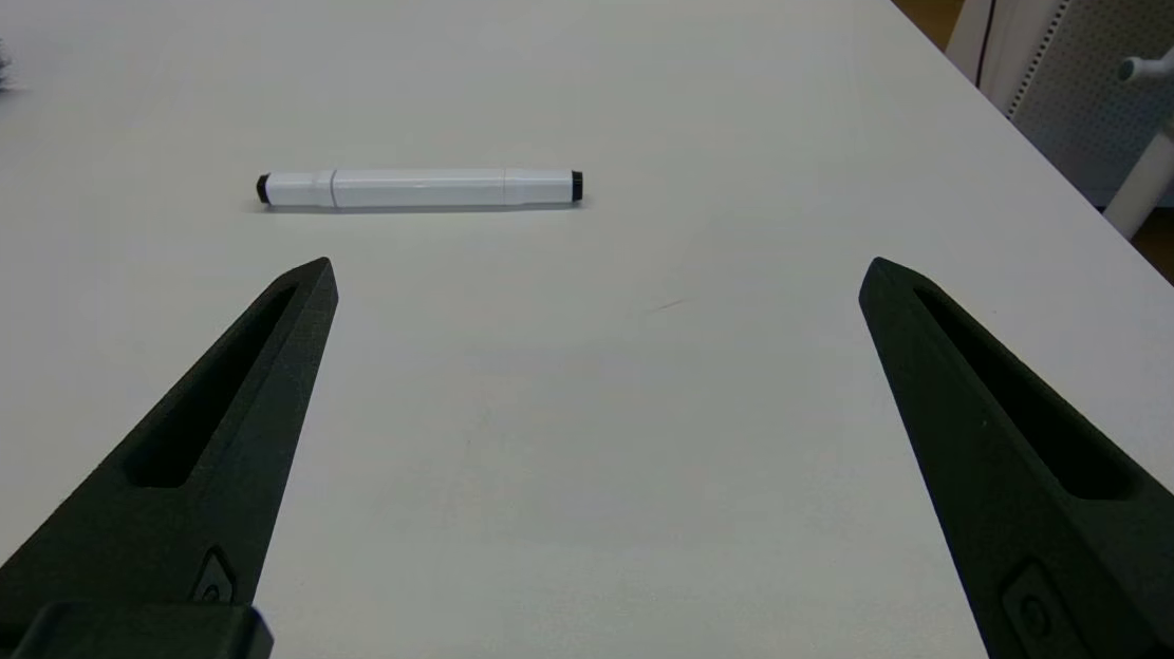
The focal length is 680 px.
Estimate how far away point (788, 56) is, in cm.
48.2
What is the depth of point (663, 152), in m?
0.38
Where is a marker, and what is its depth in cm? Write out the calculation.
Location: (496, 187)
Opposite edges: (257, 188), (581, 188)
Apparent size = 581 - 257 = 324 px
True size ~ 16.0 cm
Depth = focal length * true size / apparent size = 680 * 16.0 / 324 = 33.6 cm
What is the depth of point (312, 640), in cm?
19.1
